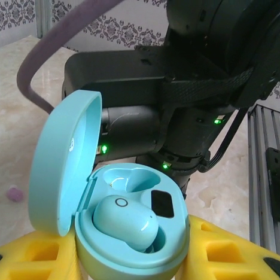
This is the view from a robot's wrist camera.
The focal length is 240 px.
I'd like to know the width of the seated earbud @ (122,221). [inches]
Answer: around 0.5 inches
Compute the depth of the pink-purple nub @ (15,193) in camera coordinates. [inches]
Answer: around 12.7 inches
Estimate the physical length of the seated earbud @ (122,221) from the picture. [inches]
Answer: around 0.8 inches
So which is further, the empty socket @ (125,178) or the lid @ (62,161)?
Answer: the empty socket
